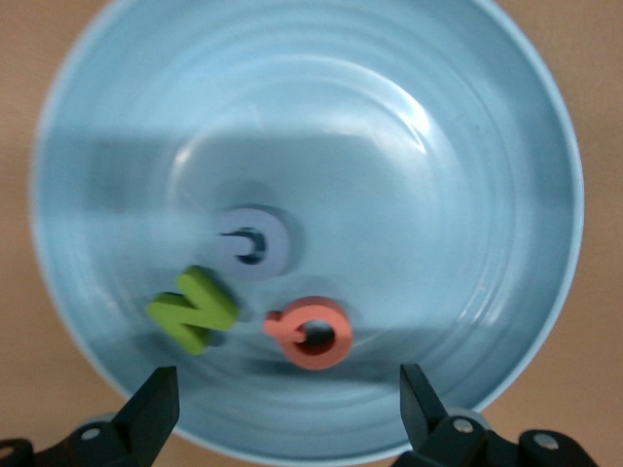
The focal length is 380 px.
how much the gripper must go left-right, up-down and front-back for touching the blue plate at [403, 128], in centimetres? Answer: 4.5 centimeters right, 10.2 centimeters up and 1.0 centimeters back
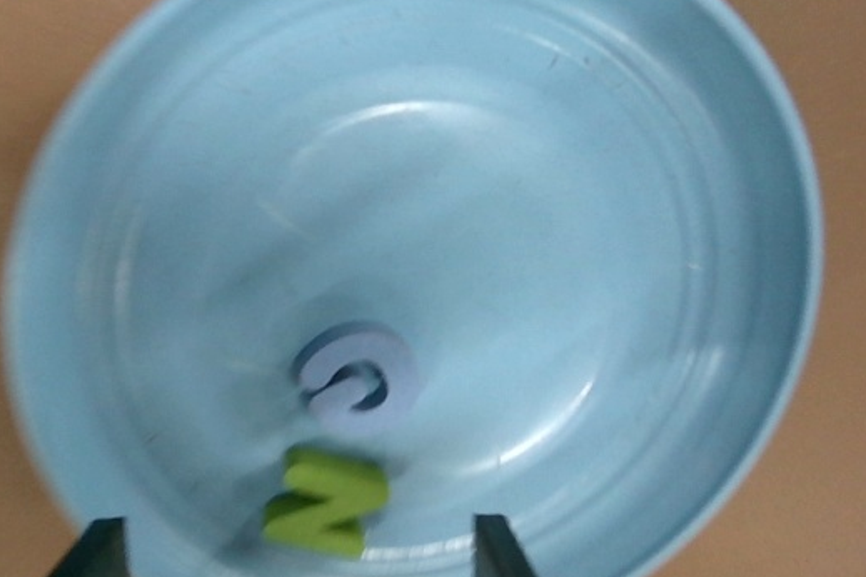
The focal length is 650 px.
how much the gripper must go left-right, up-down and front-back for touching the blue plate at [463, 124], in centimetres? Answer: 4.0 centimeters right, 10.2 centimeters up and 0.5 centimeters forward
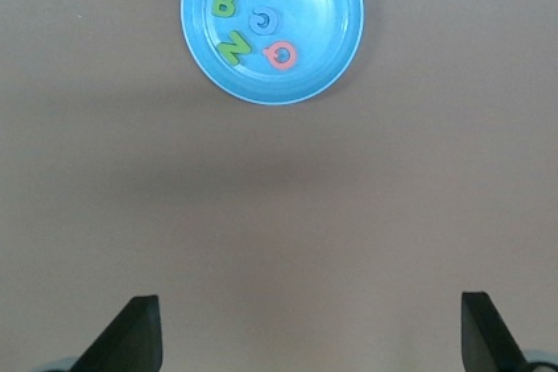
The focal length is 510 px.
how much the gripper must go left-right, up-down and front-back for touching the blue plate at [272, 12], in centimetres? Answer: 6.6 centimeters left, 12.8 centimeters up and 42.4 centimeters forward
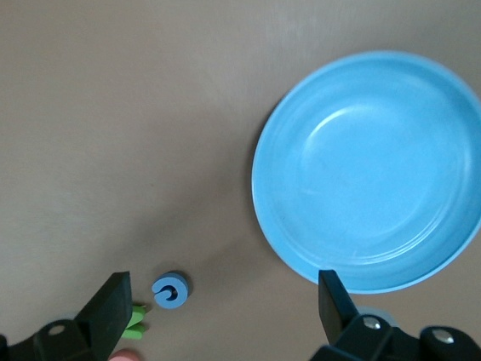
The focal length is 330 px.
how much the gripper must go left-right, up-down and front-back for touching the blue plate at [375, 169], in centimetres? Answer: 12.2 centimeters right, 3.7 centimeters up and 12.0 centimeters forward
